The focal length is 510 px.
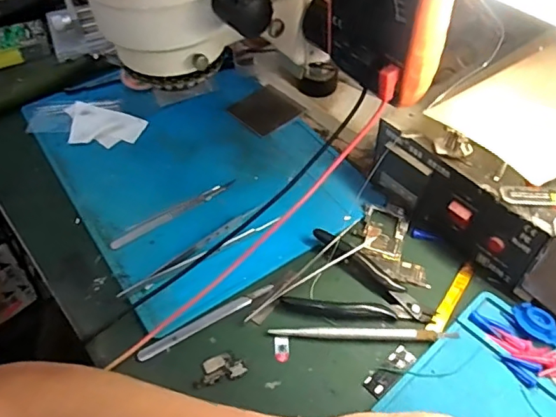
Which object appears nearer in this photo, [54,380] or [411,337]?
[54,380]

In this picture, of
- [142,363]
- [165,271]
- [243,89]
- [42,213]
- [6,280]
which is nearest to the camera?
[142,363]

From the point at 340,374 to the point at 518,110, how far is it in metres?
0.252

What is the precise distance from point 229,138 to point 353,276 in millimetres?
204

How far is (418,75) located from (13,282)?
113.0 cm

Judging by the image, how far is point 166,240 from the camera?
1.492ft

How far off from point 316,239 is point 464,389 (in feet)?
0.550

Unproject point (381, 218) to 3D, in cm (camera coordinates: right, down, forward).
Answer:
(9.5, 0.9, 46.4)

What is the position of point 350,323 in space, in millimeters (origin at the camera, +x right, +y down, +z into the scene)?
(58, 91, 400)

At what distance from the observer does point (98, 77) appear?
603 millimetres

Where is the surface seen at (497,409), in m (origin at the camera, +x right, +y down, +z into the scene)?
(0.154, 0.141, 0.354)

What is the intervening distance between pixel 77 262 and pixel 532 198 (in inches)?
14.56

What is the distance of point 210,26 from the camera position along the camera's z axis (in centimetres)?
37.1

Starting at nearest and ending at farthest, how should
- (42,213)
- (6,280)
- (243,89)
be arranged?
1. (42,213)
2. (243,89)
3. (6,280)

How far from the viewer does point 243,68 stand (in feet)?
1.921

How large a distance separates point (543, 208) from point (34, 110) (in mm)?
516

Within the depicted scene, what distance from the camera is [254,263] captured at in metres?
0.428

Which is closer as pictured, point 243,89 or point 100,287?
point 100,287

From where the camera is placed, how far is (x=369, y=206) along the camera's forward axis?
0.472 m

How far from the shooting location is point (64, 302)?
0.415 m

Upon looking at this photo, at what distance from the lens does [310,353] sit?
388 mm

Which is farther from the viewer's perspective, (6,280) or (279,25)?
(6,280)

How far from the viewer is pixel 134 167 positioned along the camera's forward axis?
50.9 centimetres
